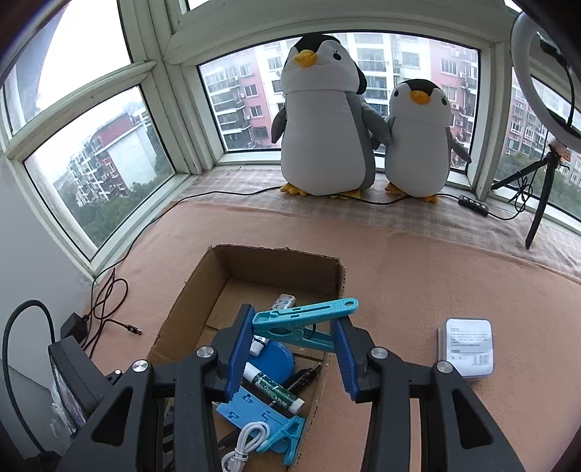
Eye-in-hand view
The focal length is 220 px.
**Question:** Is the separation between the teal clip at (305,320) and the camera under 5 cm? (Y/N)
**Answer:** N.

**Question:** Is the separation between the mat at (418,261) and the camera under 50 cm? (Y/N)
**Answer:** Y.

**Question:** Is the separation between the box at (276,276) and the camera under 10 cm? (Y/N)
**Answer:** N.

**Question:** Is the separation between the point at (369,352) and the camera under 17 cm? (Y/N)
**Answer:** Y.

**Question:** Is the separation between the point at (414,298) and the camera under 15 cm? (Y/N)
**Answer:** N.

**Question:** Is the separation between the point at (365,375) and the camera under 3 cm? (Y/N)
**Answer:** N.

